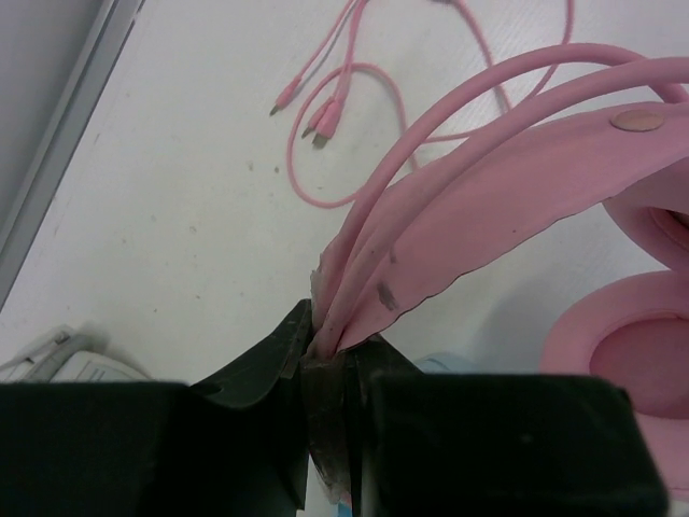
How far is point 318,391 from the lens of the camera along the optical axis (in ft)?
0.350

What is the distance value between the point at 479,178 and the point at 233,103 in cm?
36.6

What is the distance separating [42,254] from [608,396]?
1.854 feet

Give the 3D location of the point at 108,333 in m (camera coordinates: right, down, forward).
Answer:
(-0.263, 0.076, 0.459)

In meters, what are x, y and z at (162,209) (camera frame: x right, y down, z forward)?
(-0.193, -0.057, 0.435)

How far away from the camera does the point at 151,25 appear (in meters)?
0.421

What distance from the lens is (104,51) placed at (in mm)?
449

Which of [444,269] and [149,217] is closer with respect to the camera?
[444,269]

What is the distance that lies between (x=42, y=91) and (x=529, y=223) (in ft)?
1.817

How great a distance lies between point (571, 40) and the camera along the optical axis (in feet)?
1.164

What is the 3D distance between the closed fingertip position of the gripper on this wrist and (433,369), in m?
0.247

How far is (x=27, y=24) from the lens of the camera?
41.2cm

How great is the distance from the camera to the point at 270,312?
0.424 meters

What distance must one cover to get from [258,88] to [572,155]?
1.195 ft

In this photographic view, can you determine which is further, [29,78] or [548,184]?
[29,78]

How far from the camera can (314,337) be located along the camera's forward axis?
0.112 meters

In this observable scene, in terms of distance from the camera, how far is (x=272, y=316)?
42.4 centimetres

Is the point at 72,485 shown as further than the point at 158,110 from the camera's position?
No

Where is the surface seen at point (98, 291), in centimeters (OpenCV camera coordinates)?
(-27.3, 3.0, 45.7)

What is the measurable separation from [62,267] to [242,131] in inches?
10.10

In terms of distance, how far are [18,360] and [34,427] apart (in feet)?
1.478

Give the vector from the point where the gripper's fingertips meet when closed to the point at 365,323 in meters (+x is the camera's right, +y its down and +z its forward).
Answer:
(0.010, -0.001, -0.042)

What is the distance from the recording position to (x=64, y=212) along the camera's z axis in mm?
457

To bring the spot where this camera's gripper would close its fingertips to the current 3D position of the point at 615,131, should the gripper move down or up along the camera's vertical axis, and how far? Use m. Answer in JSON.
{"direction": "up", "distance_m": 0.049}

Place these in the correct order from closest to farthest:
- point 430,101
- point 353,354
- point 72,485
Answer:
point 72,485 < point 353,354 < point 430,101

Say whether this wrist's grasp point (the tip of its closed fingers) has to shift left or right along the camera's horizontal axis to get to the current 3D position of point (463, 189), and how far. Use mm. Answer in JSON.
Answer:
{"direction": "right", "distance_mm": 35}

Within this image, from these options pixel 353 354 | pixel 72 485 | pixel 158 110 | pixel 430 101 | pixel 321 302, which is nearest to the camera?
pixel 72 485
